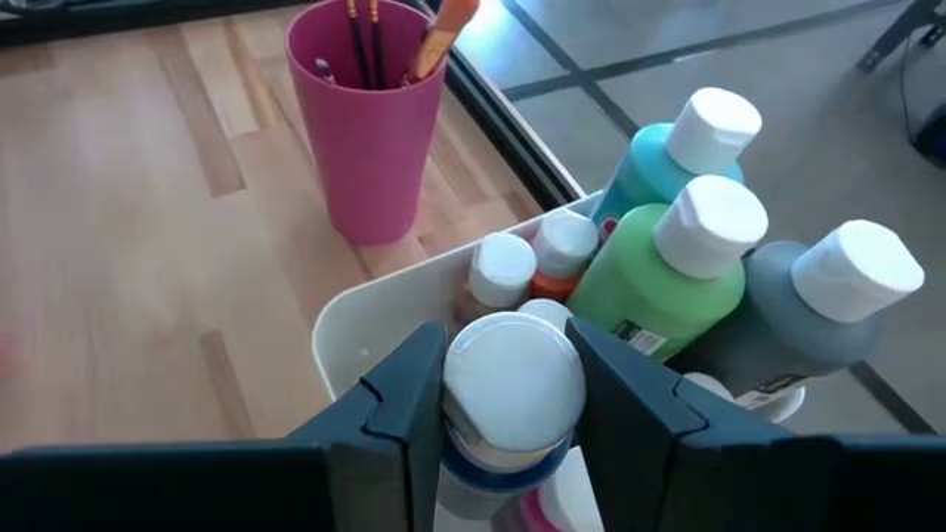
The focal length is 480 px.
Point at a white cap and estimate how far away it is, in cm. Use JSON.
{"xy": [859, 272], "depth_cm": 14.5}
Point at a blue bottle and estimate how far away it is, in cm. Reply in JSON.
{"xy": [688, 148], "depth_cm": 18.2}
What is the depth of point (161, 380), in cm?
25.6
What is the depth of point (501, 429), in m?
0.083
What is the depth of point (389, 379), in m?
0.075
